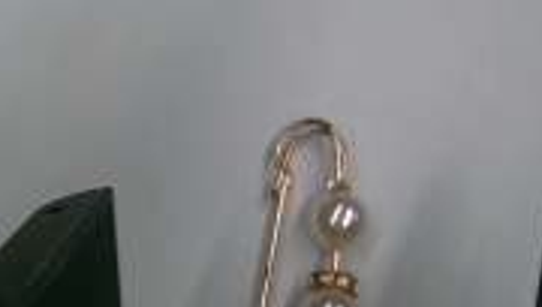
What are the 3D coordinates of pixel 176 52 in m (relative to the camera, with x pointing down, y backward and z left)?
(-0.023, -0.150, 0.022)

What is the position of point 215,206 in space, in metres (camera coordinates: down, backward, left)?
(0.011, -0.139, 0.012)

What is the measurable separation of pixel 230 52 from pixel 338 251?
51 millimetres

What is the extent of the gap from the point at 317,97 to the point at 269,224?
1.21 inches

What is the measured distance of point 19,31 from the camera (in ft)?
0.496

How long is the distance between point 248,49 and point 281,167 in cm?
2.9

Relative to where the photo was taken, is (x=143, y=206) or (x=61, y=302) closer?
(x=61, y=302)

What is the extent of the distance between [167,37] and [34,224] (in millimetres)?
75

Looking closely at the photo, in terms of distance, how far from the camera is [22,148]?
0.142m

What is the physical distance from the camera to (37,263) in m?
0.075

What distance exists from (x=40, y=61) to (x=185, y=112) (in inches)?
1.39

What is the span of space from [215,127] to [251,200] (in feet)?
0.060

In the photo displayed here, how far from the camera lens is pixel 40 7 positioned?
0.153 meters

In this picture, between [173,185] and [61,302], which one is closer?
[61,302]

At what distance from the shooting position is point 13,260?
0.076 metres

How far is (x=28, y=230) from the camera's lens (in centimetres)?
8.4

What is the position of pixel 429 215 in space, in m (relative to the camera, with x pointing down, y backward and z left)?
(0.013, -0.139, -0.034)

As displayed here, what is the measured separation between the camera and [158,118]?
5.72 inches

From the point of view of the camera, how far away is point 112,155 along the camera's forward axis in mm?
142

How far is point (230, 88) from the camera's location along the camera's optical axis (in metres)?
0.148
